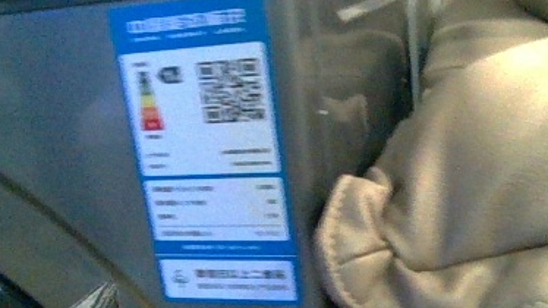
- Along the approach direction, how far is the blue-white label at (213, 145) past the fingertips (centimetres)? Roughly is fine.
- approximately 14 centimetres
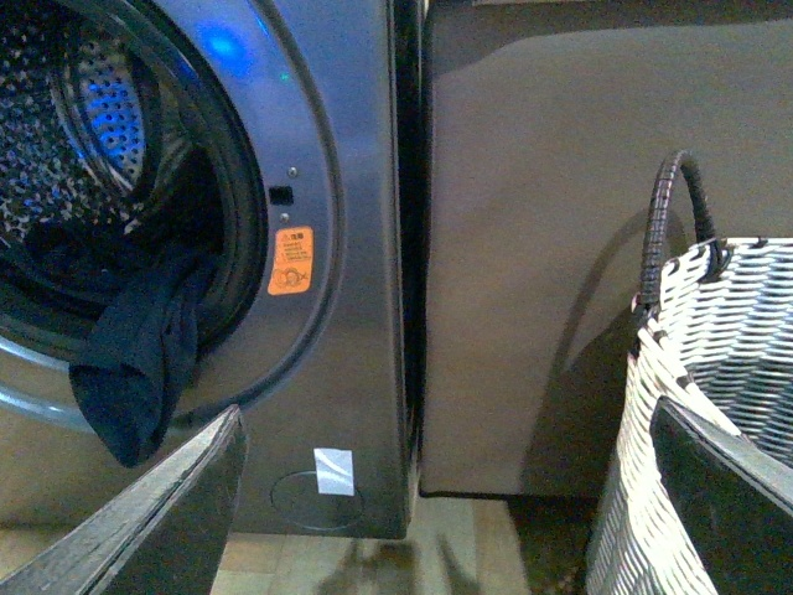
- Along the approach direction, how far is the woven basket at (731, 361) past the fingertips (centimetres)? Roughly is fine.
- approximately 22 centimetres
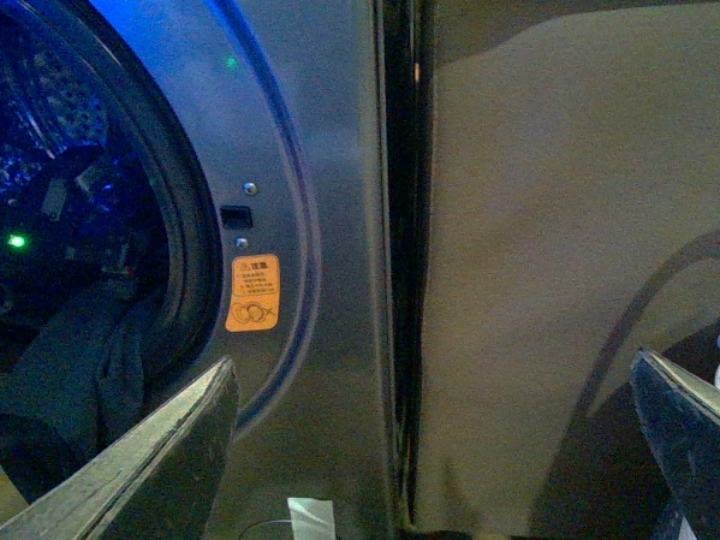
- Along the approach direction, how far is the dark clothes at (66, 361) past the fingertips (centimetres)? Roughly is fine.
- approximately 19 centimetres
